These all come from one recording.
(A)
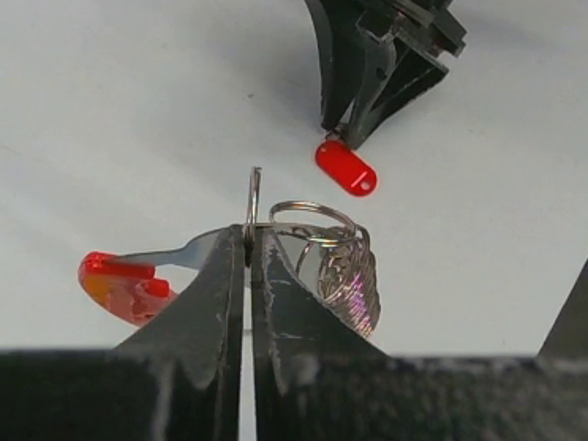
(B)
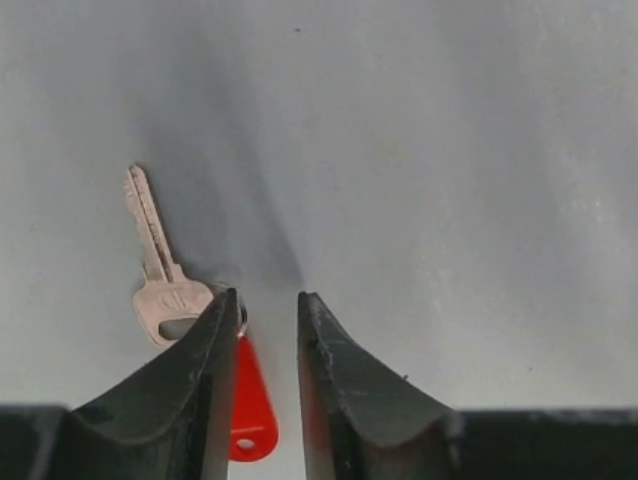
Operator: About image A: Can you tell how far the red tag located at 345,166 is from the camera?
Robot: 41.7 cm
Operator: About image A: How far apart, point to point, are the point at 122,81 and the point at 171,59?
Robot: 4.1 cm
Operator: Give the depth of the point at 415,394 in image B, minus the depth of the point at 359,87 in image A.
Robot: -30.2 cm
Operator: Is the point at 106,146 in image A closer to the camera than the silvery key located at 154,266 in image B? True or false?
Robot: False
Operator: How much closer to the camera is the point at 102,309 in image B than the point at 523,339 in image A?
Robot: 20.8 cm
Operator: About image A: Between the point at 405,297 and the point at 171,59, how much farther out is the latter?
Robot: 8.2 cm
